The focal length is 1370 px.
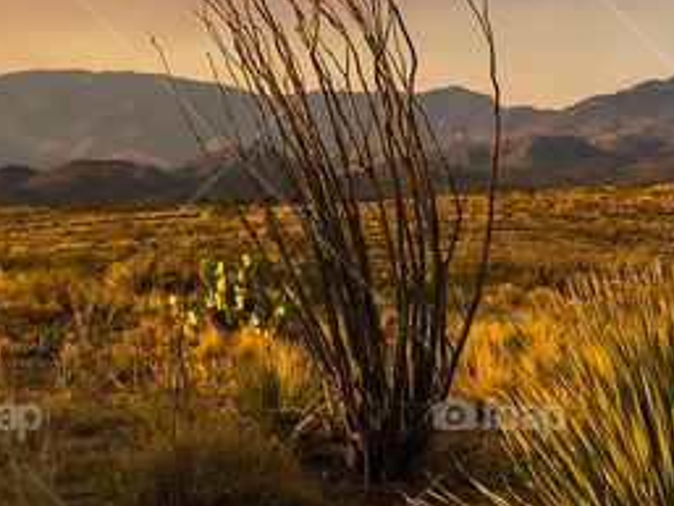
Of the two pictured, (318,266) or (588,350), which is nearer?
(588,350)

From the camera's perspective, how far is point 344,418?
7.84m

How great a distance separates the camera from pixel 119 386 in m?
10.8

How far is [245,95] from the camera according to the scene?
764cm

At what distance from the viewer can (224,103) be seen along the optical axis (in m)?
7.57

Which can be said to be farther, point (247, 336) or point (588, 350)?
point (247, 336)

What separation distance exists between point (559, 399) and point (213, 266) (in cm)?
1360

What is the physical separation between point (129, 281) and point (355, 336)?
13267mm

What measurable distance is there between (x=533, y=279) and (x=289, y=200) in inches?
545

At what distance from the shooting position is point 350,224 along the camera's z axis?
7.61m

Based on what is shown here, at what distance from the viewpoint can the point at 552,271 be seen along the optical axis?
73.1ft

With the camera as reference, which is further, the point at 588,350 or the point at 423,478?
the point at 423,478

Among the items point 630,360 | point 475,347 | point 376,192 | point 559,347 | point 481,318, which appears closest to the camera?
point 630,360

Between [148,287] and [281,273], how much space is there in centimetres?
1235

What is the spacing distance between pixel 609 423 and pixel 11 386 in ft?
26.3

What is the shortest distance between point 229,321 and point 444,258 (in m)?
6.95

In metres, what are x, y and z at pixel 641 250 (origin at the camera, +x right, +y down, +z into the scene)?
(6.37, -0.05, 28.18)

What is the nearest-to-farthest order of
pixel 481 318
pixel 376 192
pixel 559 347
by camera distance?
pixel 559 347 → pixel 376 192 → pixel 481 318

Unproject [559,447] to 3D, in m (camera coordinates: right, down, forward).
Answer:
(0.64, 0.55, 3.92)

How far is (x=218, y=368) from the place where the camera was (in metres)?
10.3

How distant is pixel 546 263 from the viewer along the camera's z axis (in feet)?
79.1

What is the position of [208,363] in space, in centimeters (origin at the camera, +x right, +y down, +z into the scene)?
(-102, 88, 1132)

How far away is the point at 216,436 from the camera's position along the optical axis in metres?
7.59
